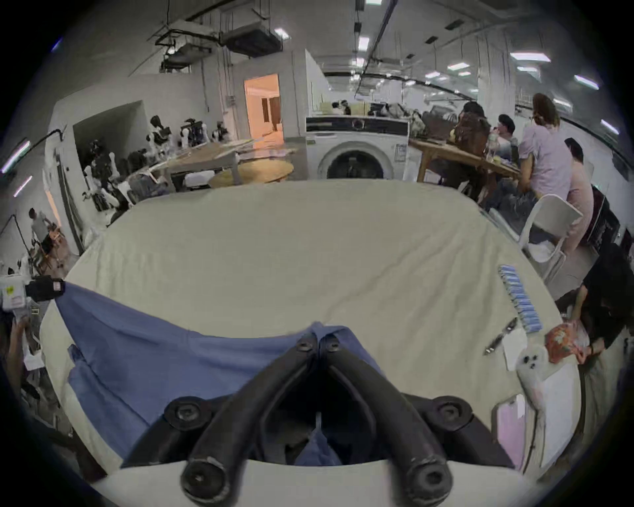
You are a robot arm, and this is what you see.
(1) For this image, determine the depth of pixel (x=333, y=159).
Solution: 100.1 centimeters
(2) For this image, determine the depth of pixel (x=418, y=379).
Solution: 19.8 centimeters
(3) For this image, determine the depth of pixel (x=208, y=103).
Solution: 368.9 centimeters
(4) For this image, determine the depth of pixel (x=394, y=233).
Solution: 45.1 centimeters
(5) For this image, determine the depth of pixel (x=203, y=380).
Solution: 18.6 centimeters
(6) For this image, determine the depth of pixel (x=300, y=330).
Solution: 27.1 centimeters
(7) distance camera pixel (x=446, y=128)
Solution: 96.3 centimeters
